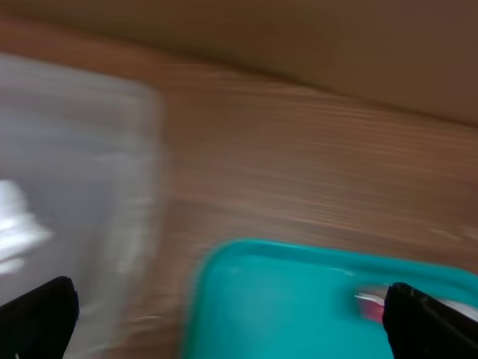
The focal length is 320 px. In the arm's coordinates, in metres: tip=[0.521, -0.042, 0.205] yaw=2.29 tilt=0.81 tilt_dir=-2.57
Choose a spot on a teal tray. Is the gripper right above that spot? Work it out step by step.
Teal tray: pixel (276, 309)
Spot straight below the gripper: (194, 296)
Error right in the picture ~ 0.074 m
Error up in the picture ~ -0.011 m
Picture right, in the arm's axes = (cos(yaw), sin(yaw)) = (cos(2.29), sin(2.29)) = (-0.659, 0.752)
Picture up, in the arm's axes = (-sin(yaw), cos(yaw)) = (-0.752, -0.659)
Move = error right * picture right + error up * picture up = 0.074 * (-0.659, 0.752) + (-0.011) * (-0.752, -0.659) = (-0.040, 0.063) m
Target = tip + move = (0.521, -0.042) + (-0.040, 0.063) = (0.481, 0.021) m
Length of the move = sqrt((-0.040)**2 + 0.063**2) = 0.075 m
Lined up (within 0.02 m)? 0.075 >= 0.02, so no
